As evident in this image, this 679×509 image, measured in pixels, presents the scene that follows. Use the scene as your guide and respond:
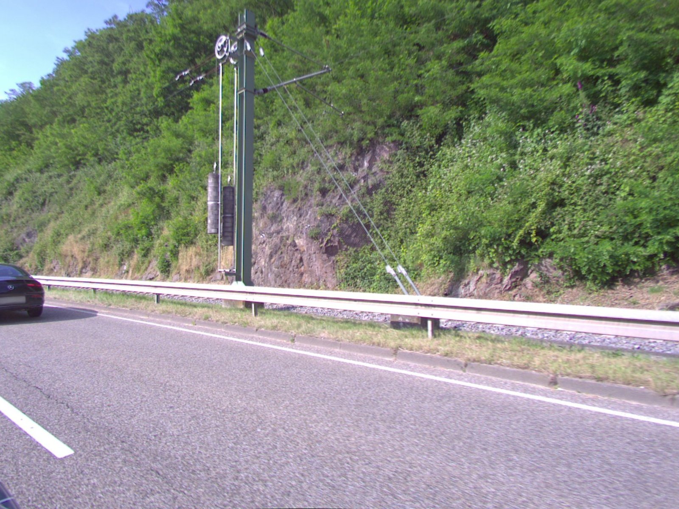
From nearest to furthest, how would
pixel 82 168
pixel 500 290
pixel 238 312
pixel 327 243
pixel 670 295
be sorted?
pixel 238 312 → pixel 670 295 → pixel 500 290 → pixel 327 243 → pixel 82 168

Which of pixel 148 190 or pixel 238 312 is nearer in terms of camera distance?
pixel 238 312

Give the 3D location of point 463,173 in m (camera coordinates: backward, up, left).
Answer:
(-17.06, 3.09, -4.83)

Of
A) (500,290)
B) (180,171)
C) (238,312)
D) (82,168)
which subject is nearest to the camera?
(238,312)

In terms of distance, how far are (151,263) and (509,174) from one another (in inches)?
892

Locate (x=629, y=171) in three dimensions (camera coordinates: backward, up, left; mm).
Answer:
(-12483, 2233, -8040)

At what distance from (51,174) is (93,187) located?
1473 cm

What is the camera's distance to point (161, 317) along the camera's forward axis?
9906 millimetres

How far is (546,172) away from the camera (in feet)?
43.5

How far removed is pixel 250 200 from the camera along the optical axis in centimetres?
1090

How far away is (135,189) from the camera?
32.8 meters

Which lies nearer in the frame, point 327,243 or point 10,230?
point 327,243

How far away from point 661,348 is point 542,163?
9160 millimetres

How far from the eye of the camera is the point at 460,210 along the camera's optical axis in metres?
14.8

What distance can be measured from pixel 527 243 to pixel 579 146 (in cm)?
323

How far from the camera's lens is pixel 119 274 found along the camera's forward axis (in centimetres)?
2938

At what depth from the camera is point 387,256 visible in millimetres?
17939

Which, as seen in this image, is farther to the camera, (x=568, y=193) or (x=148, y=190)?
(x=148, y=190)

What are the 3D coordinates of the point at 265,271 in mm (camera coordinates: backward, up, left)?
(-19664, -759, 3481)

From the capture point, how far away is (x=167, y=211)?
91.9ft

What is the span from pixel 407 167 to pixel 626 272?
9.08m

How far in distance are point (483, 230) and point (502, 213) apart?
877 millimetres

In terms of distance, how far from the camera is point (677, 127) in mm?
10746
